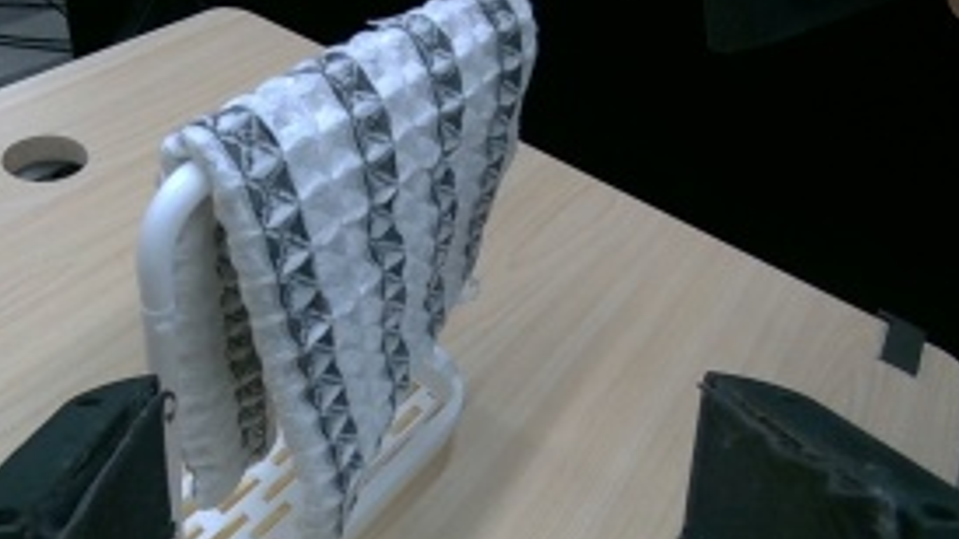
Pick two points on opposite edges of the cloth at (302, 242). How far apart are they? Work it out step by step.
Real size: about 14.0 cm
Opposite edges: (192, 470), (416, 7)
Size in pixels = sqrt((416 - 192)^2 + (470 - 7)^2) = 514 px
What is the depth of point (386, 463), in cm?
31.7
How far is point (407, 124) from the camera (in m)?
0.186
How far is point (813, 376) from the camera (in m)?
0.422
